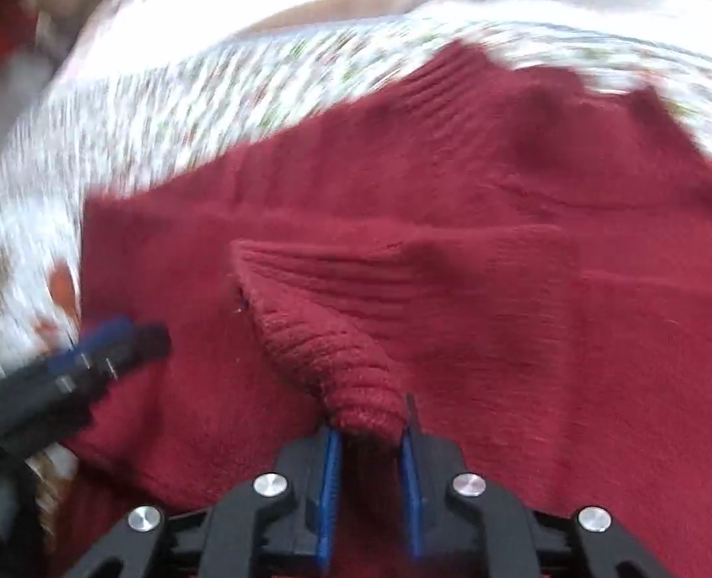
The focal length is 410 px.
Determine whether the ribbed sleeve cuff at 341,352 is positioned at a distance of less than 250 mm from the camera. Yes
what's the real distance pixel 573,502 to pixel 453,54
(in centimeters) 21.5 cm
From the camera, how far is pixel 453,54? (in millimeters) 190 mm
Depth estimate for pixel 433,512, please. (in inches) 2.7 in
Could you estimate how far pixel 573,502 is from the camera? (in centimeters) 11.6 cm
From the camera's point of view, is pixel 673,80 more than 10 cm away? Yes
